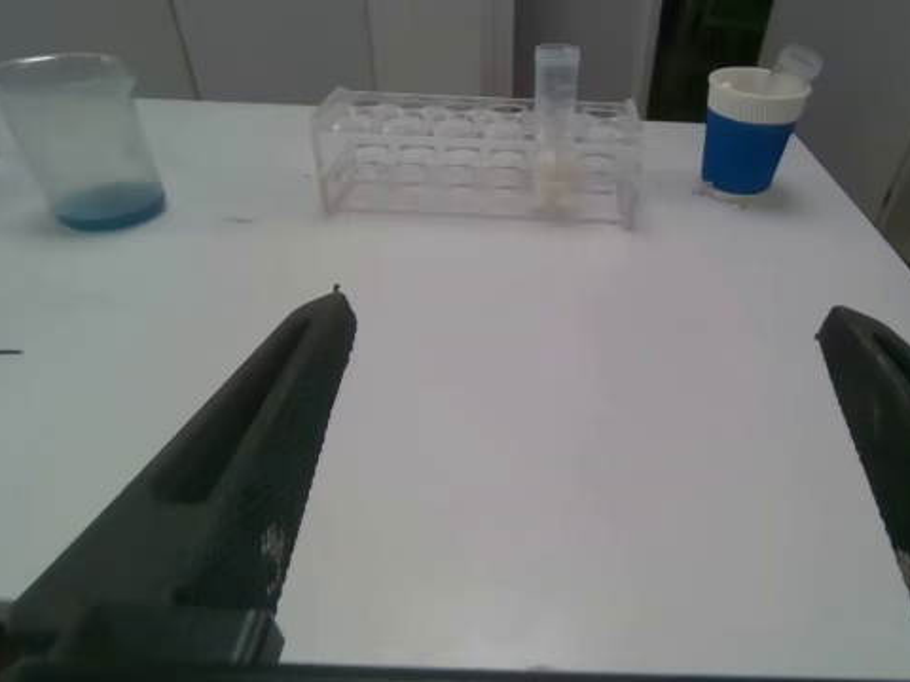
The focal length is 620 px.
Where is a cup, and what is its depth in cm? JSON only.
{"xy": [757, 101], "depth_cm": 45.6}
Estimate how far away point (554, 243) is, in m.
0.449
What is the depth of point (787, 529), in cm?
26.5
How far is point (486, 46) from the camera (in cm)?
103.1
